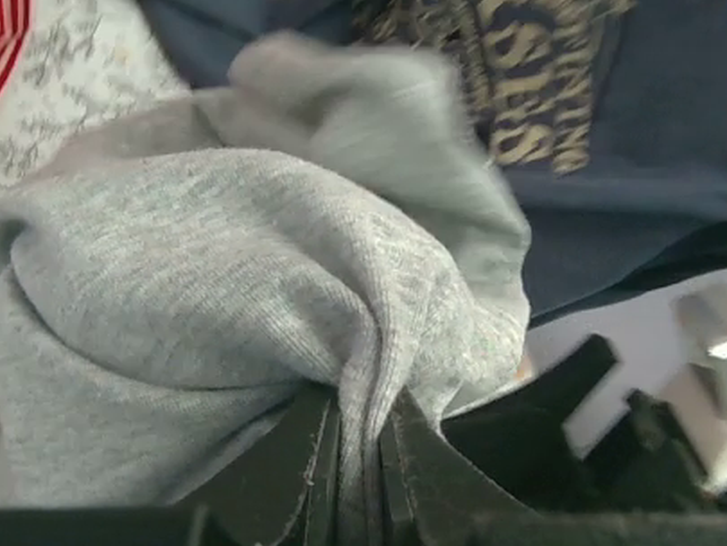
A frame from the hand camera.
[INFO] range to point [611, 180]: 40.9 cm
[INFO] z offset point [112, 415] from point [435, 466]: 3.6 cm
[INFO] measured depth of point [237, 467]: 9.2 cm
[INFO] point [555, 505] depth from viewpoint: 33.1 cm
